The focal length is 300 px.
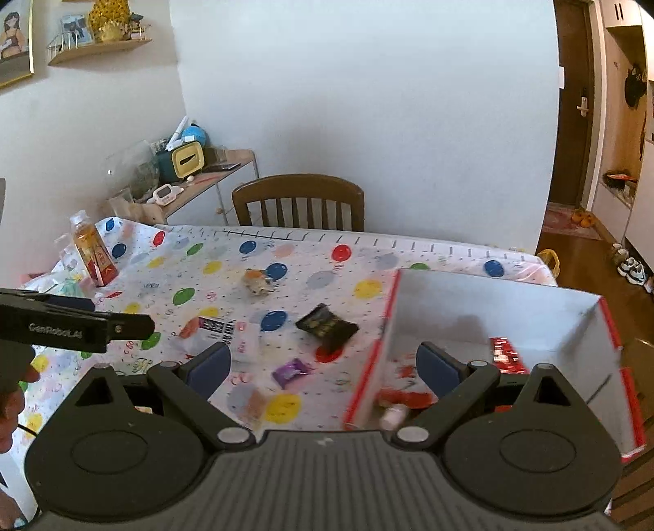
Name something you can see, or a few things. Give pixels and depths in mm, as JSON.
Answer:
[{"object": "wooden chair", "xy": [300, 186], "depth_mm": 939}, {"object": "purple candy", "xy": [291, 371], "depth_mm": 377}, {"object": "red-edged cardboard box", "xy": [482, 302], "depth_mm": 338}, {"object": "small orange-white snack", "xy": [258, 283], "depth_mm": 501}, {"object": "white labelled pack", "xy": [220, 331], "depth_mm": 398}, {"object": "drink bottle", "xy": [92, 253], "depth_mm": 557}]

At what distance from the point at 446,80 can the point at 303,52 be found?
0.55 meters

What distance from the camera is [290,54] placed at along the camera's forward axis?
98.2cm

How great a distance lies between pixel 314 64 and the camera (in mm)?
986

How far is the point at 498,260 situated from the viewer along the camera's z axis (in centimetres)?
51.2

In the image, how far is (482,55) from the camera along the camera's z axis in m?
0.77

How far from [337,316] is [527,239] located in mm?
1127

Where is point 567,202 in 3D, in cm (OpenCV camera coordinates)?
(235.1, -67.3, 218.0)

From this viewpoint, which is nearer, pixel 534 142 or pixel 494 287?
pixel 494 287

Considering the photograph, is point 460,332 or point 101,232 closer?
point 460,332

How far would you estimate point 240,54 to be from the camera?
1018mm

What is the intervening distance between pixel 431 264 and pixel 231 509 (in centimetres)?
54.2

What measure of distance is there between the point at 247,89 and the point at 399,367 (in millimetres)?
1261

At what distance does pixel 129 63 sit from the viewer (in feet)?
2.75

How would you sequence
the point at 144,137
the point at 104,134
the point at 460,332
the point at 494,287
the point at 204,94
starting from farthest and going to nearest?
1. the point at 204,94
2. the point at 144,137
3. the point at 104,134
4. the point at 460,332
5. the point at 494,287

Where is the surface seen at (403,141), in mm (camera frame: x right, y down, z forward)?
(310, -508, 1077)

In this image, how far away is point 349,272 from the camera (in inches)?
21.39

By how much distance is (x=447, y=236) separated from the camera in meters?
1.25
